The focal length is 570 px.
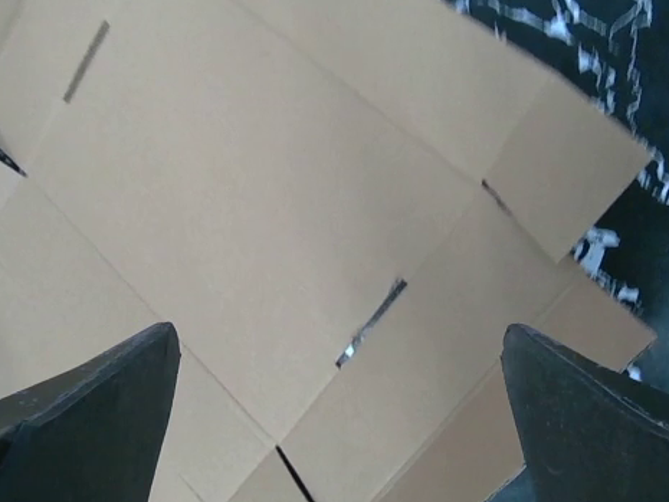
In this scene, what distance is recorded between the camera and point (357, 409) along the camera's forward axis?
29.6 centimetres

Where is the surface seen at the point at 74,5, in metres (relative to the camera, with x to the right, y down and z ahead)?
(-0.174, -0.164, 0.380)

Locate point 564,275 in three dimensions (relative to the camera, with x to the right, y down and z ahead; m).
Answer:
(0.103, 0.011, 0.249)

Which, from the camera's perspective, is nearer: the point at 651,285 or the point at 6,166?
the point at 651,285

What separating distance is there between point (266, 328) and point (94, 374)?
214 mm

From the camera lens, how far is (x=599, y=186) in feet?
0.818

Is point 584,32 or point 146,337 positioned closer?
point 146,337

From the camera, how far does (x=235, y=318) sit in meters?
0.327

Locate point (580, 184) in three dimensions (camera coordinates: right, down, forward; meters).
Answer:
(0.111, -0.030, 0.253)

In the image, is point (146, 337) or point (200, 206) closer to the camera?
point (146, 337)

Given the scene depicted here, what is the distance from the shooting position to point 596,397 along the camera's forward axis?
0.306 ft

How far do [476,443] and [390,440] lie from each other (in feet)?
0.193

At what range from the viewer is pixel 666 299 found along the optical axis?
24.0 centimetres

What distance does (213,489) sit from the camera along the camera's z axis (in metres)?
0.332

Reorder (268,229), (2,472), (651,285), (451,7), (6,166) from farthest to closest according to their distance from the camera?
1. (6,166)
2. (268,229)
3. (451,7)
4. (651,285)
5. (2,472)

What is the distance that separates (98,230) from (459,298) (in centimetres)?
23.9

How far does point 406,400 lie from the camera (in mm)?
286

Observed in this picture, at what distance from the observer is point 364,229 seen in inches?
11.63

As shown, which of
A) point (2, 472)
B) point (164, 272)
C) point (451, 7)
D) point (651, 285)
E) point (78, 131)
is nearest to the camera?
point (2, 472)

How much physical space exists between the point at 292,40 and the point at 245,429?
0.725ft

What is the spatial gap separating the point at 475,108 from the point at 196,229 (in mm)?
174

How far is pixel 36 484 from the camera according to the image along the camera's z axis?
81 millimetres

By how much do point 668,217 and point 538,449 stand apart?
0.166m
